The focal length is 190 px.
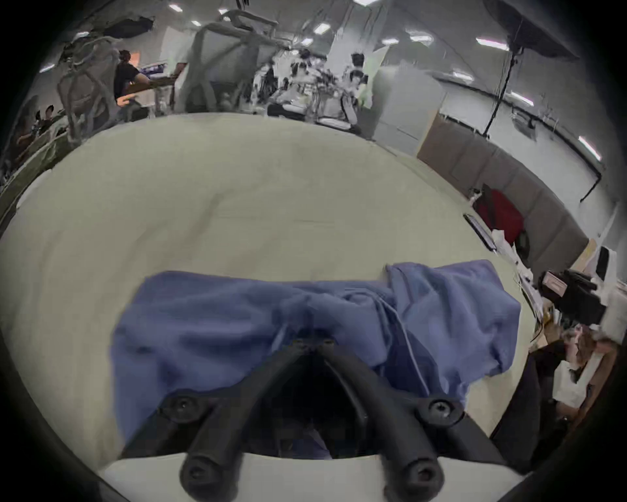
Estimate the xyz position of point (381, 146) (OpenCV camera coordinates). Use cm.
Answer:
(32.2, -50.2, 76.3)

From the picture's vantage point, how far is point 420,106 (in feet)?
6.807

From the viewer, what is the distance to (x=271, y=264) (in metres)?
0.149

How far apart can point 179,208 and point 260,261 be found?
11.5cm

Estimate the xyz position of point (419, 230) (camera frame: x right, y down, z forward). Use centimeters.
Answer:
(17.0, -3.4, 26.9)

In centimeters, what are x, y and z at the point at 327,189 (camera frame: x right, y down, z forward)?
(2.0, -9.5, 27.1)

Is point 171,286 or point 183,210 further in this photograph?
point 183,210

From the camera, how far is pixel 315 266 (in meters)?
0.160

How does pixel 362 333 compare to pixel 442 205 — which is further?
pixel 442 205

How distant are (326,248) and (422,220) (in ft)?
0.751

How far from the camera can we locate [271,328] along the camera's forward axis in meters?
0.106

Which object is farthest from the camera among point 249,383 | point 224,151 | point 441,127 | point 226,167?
point 441,127

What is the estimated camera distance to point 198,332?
9.0 cm

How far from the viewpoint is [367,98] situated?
244.7 centimetres

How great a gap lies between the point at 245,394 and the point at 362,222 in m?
0.219

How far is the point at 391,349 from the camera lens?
10.9 centimetres

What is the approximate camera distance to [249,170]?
253 mm

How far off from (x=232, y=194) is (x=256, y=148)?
18.8 cm

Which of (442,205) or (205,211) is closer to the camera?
(205,211)

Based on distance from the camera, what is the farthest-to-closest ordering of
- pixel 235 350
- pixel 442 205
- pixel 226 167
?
pixel 442 205
pixel 226 167
pixel 235 350

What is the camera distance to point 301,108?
9.043 ft

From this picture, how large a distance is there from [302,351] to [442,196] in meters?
0.630

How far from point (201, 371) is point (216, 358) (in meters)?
0.013
